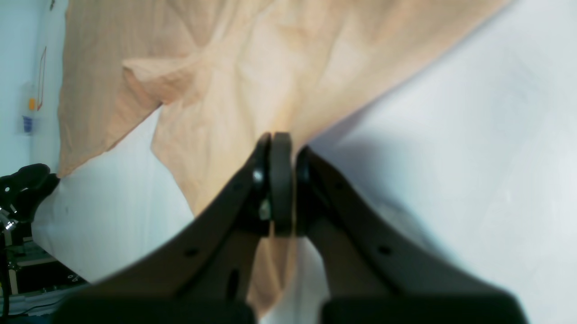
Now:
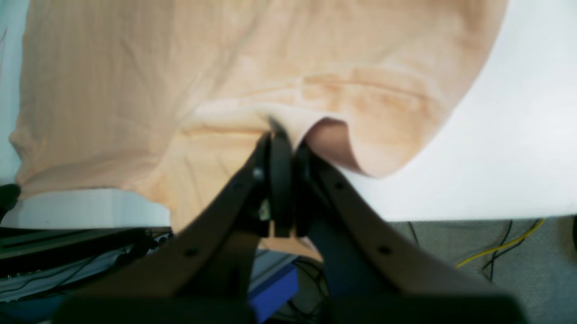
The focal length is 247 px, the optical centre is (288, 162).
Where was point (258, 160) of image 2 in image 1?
on the gripper
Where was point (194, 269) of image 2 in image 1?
on the gripper
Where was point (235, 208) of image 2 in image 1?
on the gripper
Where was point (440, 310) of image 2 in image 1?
on the gripper
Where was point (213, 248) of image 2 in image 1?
on the gripper
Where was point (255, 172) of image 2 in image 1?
on the gripper
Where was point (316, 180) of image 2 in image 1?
on the gripper
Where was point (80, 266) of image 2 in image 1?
hidden
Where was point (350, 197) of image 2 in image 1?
on the gripper
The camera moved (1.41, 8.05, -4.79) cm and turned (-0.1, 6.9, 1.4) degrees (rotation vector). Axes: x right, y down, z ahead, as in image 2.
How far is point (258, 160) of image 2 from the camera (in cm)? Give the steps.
Match in image 1: it moves with the camera, so can't triangulate
Estimated depth ≈ 9.4 cm
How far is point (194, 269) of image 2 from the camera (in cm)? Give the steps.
Match in image 1: it moves with the camera, so can't triangulate
Estimated depth ≈ 5.3 cm
